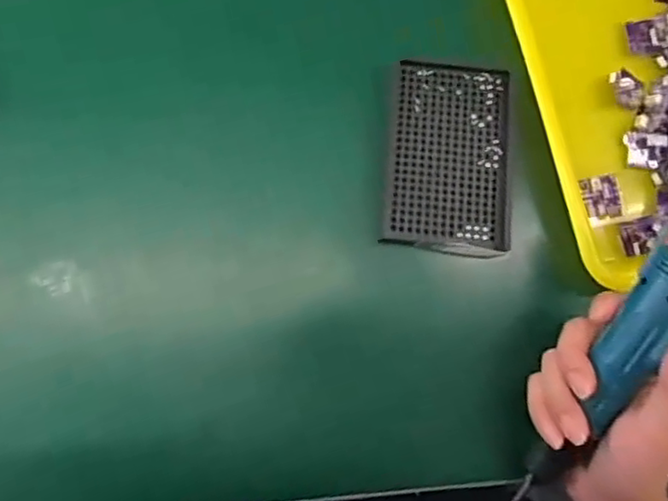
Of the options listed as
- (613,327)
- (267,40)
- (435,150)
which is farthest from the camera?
(267,40)

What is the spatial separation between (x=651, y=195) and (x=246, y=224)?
32.6cm

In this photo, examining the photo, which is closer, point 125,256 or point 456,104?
point 456,104

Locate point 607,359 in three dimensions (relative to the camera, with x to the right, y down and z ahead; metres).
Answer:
(0.160, 0.062, 0.374)

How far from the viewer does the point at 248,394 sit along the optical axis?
21.19 inches

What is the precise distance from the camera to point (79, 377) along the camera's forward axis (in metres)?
0.49

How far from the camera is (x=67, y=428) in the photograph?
1.587 ft

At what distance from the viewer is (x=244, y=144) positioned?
1.742ft

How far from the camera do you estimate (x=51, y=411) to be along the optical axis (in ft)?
1.58

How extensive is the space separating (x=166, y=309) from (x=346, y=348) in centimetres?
16.3

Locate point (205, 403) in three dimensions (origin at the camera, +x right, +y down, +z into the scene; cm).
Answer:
(-11.4, 13.1, 53.0)

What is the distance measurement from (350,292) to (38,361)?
0.868ft

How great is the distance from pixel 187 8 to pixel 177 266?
0.23 m

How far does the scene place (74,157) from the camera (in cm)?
49.6

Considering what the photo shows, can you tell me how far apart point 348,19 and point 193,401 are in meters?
0.35

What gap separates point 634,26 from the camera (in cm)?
46.0

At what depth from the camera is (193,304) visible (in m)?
0.54

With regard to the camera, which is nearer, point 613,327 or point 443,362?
point 613,327

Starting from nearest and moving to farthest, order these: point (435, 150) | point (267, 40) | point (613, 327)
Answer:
point (613, 327), point (435, 150), point (267, 40)

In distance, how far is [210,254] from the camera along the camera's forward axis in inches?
21.32

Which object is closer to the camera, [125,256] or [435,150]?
[435,150]

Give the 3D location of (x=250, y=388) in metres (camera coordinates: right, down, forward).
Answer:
(-0.076, 0.119, 0.539)

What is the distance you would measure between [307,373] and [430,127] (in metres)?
0.24
